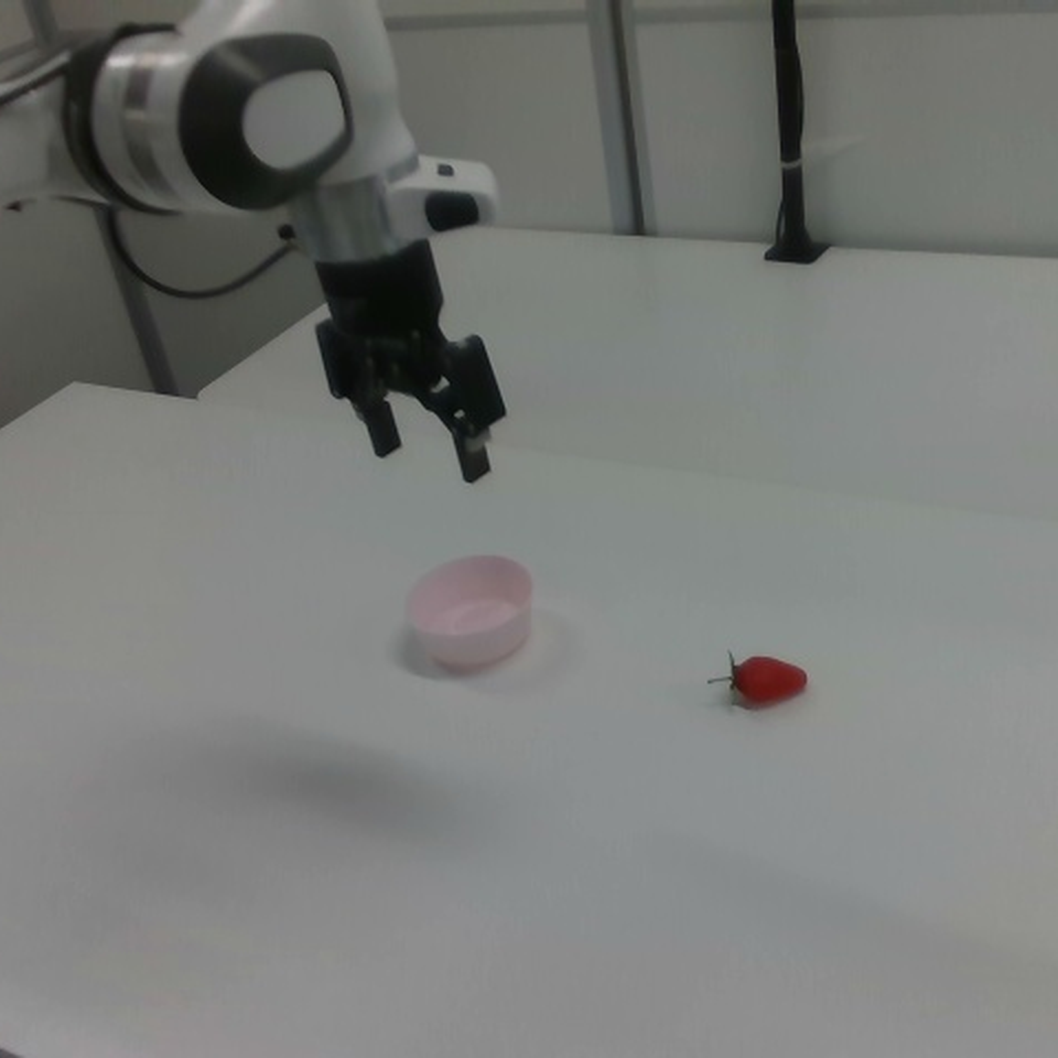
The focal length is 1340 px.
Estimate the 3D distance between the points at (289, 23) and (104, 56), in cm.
10.6
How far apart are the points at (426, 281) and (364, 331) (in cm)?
5.1
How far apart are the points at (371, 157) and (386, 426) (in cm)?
22.3
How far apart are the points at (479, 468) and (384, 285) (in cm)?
14.0
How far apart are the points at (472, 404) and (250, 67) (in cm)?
24.9
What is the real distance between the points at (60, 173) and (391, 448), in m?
0.300
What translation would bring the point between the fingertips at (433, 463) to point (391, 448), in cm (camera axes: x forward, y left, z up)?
2.6, 3.4, 1.2
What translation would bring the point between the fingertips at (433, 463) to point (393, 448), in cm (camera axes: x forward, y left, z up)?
2.7, 3.2, 1.3
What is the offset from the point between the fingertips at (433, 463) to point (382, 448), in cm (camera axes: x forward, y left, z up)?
1.9, 3.9, 1.2
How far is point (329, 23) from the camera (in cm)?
75.7
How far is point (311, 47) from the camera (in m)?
0.744
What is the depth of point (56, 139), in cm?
75.2
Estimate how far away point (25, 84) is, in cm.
74.8
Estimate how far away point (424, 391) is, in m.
0.881
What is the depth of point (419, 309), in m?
0.860
